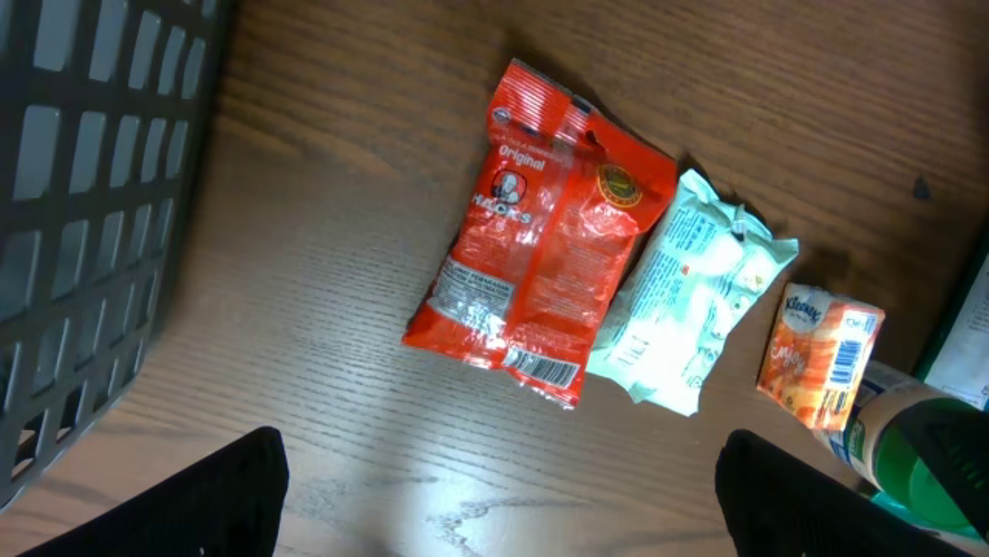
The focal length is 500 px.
- If the gripper must move away from the pale green packet at pixel 713,263, should it shift left or right in this view? Format: JSON
- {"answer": "left"}
- Which side of the frame should the arm head for if it wants to touch the pale green packet at pixel 713,263: left or right? Format: JSON
- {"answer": "right"}
